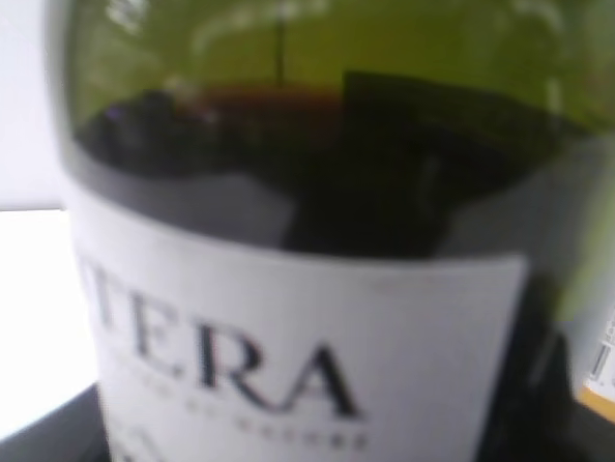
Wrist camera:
Give me the depth of the surface at <30, 168>. Measure in metres. A rough figure will do.
Answer:
Approximately 0.32 metres
Give me the depth of the surface at <15, 314>. Measure in metres. A rough figure will do.
Answer:
Approximately 0.23 metres
Give me the depth of the surface at <70, 281>. Measure in metres. A rough figure will do.
Answer:
Approximately 0.26 metres
Give me the depth of the surface at <55, 295>. Measure in metres. A rough figure will do.
Answer:
Approximately 0.25 metres
Give me the depth of the surface at <20, 325>. Measure in metres. A rough figure will do.
Answer:
Approximately 0.23 metres
Give me the depth of the surface at <4, 98>. Measure in metres. A rough figure will do.
Answer:
Approximately 0.30 metres
What's the range from the camera to the surface at <1, 235>, in metres? A rough figure will do.
Answer:
Approximately 0.29 metres
